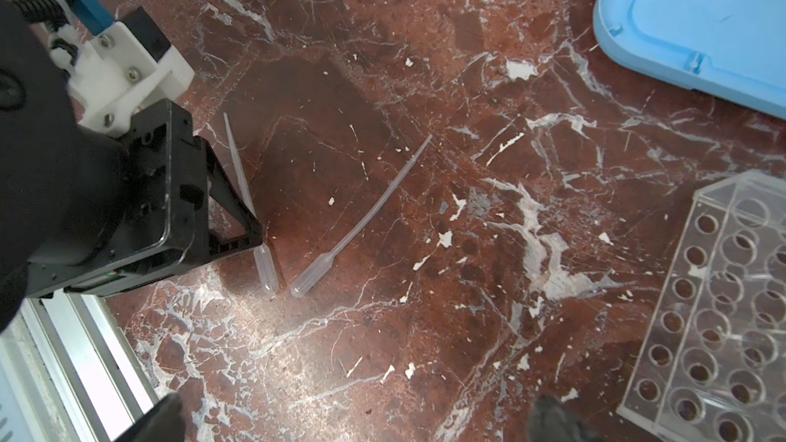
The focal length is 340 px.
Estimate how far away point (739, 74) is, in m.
0.210
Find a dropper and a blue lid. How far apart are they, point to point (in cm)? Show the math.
Dropper: at (322, 263), depth ≈ 23.7 cm
Blue lid: at (716, 15), depth ≈ 22.0 cm
Gap across the image ≈ 29.6 cm
Depth gap = 23.7 - 22.0 = 1.7 cm
Total distance = sqrt(gap across the image^2 + depth gap^2) = sqrt(29.6^2 + 1.7^2) = 29.6 cm
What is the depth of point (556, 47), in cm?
24.1
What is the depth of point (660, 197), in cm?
21.1
